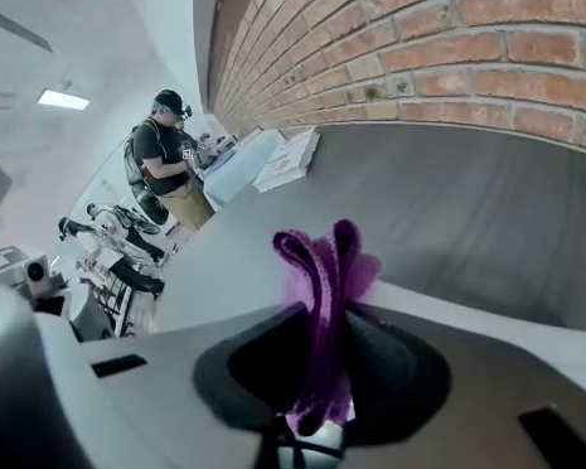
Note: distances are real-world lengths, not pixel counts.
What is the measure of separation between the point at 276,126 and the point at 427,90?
102.7cm

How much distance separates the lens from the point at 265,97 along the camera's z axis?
2.975 ft

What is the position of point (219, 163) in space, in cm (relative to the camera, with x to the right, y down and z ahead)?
(-61.0, -56.6, 146.5)

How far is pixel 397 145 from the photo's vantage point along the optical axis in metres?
0.334

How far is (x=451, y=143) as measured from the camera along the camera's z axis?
0.246 meters

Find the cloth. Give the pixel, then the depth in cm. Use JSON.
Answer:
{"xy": [321, 271], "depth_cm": 10.1}

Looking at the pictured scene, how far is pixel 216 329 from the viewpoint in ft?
1.050

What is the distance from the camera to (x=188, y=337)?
343 mm

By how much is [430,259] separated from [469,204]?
0.095 meters

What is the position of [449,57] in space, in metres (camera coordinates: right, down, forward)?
(0.252, -0.292, 0.168)

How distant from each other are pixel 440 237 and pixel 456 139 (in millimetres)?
222

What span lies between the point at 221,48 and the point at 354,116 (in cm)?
101.5

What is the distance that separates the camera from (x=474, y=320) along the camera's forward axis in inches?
2.98

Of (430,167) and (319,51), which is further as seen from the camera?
(319,51)

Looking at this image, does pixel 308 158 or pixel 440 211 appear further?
pixel 308 158

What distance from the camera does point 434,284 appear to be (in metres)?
0.167

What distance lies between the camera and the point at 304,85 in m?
0.562

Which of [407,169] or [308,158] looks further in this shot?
[308,158]
